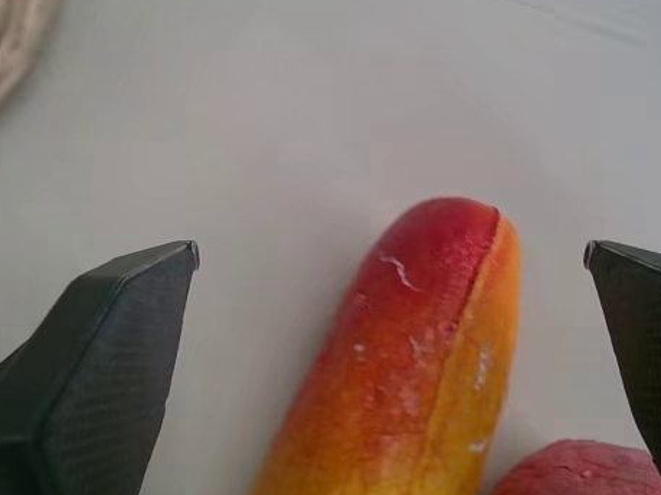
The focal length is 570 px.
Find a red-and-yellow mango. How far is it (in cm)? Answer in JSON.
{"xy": [372, 471], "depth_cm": 11.0}
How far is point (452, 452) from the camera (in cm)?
11.8
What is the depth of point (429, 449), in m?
0.115
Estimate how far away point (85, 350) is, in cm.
6.3
